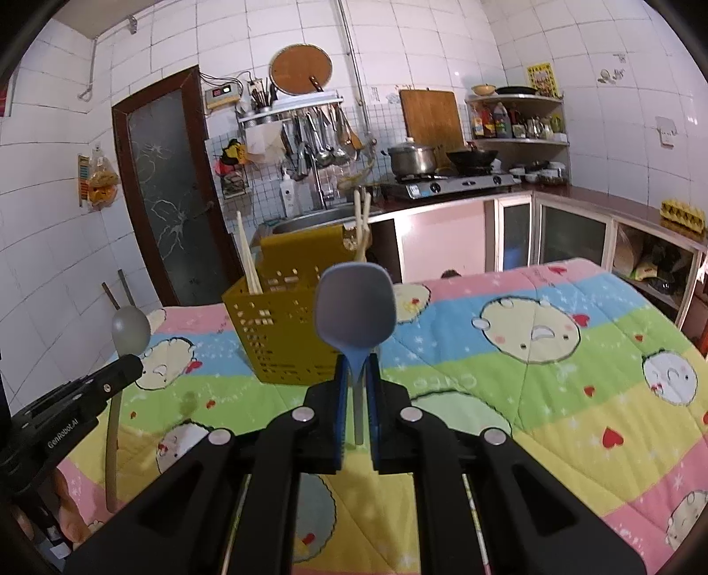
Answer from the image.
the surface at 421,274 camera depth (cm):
133.3
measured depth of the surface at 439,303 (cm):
40.1
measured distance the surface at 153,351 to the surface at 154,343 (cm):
3.2
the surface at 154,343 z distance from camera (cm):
43.7
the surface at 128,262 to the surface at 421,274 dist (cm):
182.3
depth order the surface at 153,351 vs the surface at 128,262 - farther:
surface at 128,262
